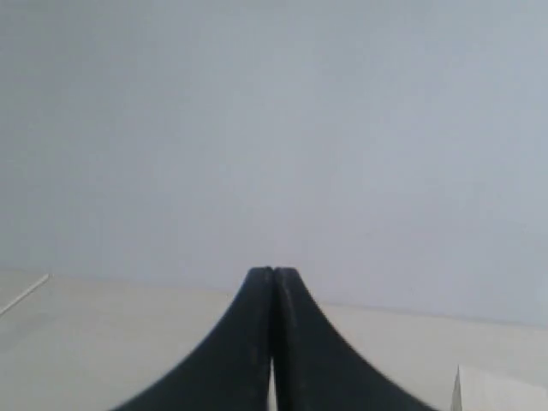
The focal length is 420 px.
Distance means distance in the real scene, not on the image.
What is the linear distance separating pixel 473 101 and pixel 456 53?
0.233 ft

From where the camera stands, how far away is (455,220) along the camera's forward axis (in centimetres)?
64.7

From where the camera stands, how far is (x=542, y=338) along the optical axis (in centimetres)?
64.6

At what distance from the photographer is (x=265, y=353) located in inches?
3.16

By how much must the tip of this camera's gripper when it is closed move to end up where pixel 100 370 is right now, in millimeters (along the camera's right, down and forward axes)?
(-195, 175, 361)

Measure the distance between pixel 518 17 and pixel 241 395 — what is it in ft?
2.167

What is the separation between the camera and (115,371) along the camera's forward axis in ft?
1.578

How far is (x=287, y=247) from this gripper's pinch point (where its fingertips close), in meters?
0.554

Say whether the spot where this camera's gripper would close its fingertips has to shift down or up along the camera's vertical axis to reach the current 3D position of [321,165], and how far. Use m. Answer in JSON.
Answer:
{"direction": "up", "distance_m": 0.063}

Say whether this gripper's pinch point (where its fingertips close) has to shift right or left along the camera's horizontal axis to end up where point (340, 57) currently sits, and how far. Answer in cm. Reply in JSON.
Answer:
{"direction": "right", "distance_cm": 9.3}

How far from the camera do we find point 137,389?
0.457 metres

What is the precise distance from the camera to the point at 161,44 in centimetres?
59.2

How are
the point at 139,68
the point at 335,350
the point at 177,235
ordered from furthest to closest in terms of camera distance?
the point at 177,235, the point at 139,68, the point at 335,350

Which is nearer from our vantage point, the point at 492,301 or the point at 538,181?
the point at 538,181

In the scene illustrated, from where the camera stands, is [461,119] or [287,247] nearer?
[461,119]

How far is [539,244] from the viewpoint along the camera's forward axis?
65.2 centimetres

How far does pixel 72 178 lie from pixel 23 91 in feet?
0.460

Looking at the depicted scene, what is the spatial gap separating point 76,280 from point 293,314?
68.3 centimetres

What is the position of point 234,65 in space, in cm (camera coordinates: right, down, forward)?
(-5.4, -17.1, 59.8)

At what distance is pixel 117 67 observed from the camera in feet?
1.974

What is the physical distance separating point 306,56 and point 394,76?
0.127 meters

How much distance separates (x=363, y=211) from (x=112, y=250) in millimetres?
403

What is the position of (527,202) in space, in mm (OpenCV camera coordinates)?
(379, 24, 634)

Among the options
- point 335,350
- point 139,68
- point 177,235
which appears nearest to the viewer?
point 335,350

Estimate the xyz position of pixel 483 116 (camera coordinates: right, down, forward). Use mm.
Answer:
(300, -99, 605)

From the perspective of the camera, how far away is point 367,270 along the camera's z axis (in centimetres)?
67.5

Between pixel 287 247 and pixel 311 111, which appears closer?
pixel 311 111
